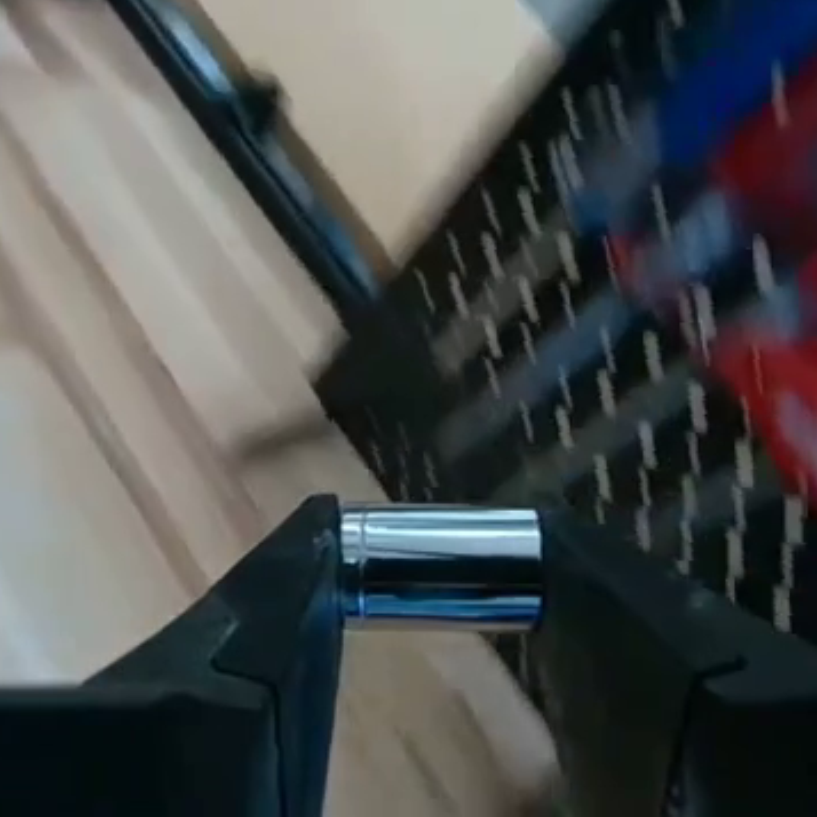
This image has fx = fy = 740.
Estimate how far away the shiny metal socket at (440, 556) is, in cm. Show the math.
Physical size ≈ 1.5 cm
Edges: (440, 506), (440, 628)
Size in the image = 628 - 506 = 122 px
Depth = focal length × physical size / size in the image = 740 × 1.5 / 122 = 9.1 cm
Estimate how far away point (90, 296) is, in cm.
41.0
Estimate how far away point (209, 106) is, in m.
0.547
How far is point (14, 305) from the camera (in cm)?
38.3
